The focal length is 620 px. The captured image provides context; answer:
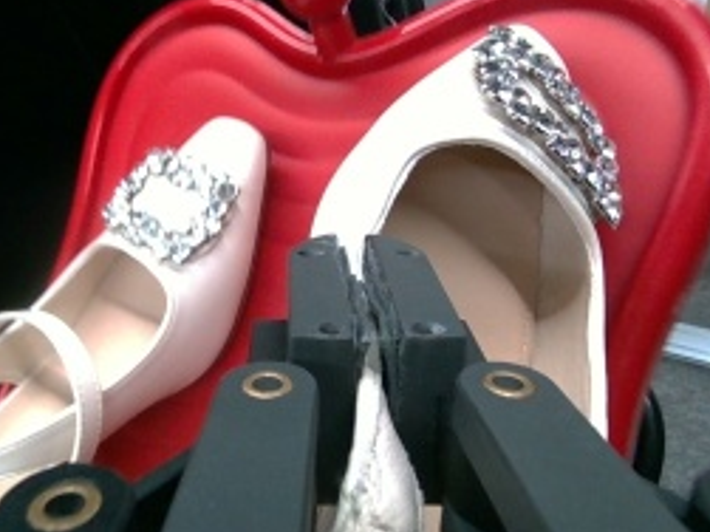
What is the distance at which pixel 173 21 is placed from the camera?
31.1 centimetres

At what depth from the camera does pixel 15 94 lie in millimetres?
1084

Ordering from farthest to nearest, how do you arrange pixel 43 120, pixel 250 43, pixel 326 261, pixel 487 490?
1. pixel 43 120
2. pixel 250 43
3. pixel 326 261
4. pixel 487 490

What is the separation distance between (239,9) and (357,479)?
265mm

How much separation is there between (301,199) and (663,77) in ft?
0.44

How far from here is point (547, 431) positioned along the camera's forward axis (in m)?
0.07

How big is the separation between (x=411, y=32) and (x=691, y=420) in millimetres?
1216

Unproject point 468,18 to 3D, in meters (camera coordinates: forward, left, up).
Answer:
(0.237, -0.043, 0.095)

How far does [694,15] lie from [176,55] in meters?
0.23

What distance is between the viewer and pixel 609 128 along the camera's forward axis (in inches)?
8.15

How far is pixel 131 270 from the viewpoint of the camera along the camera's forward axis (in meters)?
0.26

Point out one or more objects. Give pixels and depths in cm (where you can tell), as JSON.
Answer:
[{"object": "red tray", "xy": [680, 97], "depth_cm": 19.9}, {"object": "cream shoe", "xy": [493, 224]}]

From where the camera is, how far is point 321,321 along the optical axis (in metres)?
0.09

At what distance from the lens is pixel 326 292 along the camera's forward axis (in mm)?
94

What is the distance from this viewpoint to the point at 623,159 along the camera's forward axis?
202 mm

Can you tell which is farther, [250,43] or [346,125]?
[250,43]

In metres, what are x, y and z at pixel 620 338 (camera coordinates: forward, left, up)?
(0.189, -0.078, -0.021)

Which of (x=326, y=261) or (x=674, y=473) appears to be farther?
(x=674, y=473)
